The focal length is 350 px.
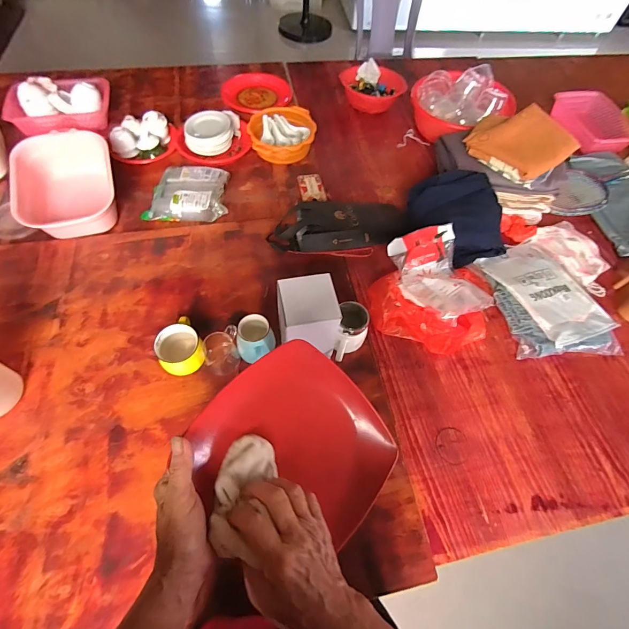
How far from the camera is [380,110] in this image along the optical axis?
131.9 centimetres

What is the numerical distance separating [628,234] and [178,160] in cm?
142.5

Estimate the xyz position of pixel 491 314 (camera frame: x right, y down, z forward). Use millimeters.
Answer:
(455, 1, 890)

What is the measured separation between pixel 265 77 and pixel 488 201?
1.03 metres

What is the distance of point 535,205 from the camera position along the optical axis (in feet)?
3.36

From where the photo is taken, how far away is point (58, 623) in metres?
0.56

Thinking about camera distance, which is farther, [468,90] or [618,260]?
[468,90]

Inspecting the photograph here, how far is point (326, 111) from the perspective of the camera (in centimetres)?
131.2

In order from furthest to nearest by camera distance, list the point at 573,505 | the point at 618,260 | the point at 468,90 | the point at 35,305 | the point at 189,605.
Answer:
the point at 468,90 > the point at 618,260 > the point at 35,305 > the point at 573,505 > the point at 189,605

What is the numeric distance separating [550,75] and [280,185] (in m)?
1.34

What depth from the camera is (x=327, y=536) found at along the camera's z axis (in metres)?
0.34

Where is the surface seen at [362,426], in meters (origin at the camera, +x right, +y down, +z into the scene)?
(0.058, 0.133, 0.414)

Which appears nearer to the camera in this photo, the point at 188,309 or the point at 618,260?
the point at 188,309

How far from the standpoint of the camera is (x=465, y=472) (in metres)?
0.71

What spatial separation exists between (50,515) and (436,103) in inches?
60.55

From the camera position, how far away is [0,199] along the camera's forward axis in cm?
104.2

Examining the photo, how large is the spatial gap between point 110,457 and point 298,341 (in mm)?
536

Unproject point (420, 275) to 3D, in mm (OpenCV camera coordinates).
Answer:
(274, -100, 896)

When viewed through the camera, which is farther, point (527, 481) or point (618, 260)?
point (618, 260)

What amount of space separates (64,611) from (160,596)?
477mm

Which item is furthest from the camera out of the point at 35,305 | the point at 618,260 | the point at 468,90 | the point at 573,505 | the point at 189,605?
the point at 468,90

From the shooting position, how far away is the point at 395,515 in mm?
658

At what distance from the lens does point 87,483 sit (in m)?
0.66
